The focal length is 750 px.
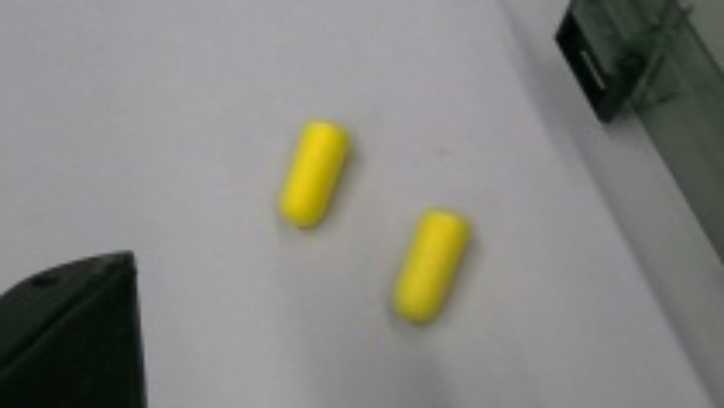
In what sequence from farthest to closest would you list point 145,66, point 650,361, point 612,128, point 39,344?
point 145,66 → point 612,128 → point 650,361 → point 39,344

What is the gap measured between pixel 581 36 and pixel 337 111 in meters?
0.064

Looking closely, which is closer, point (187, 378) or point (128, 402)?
point (128, 402)

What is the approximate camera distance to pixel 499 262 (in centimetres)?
17.5

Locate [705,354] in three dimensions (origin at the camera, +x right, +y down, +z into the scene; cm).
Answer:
(7.7, 3.4, 16.1)

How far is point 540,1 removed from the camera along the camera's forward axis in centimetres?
20.3

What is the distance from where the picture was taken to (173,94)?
0.664ft

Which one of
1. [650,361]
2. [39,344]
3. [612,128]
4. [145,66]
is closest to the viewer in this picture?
[39,344]

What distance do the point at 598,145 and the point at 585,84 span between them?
0.016 meters

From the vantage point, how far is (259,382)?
0.556 ft

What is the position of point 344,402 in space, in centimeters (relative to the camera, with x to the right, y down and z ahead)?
(-0.4, 4.4, 16.6)

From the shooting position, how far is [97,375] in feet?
0.259

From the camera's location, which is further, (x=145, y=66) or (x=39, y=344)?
(x=145, y=66)

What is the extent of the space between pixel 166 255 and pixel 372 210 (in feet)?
0.167

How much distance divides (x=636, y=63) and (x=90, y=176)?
135mm

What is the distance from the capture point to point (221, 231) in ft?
0.608

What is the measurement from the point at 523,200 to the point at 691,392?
0.058 m

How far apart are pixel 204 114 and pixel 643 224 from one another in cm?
11.5

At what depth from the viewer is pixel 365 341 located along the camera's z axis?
0.171 meters

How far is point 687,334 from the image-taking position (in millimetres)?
163

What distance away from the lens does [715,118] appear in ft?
0.477

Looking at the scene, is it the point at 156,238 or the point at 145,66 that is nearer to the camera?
the point at 156,238

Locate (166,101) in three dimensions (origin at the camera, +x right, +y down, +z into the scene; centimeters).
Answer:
(-5.1, -2.7, 20.2)
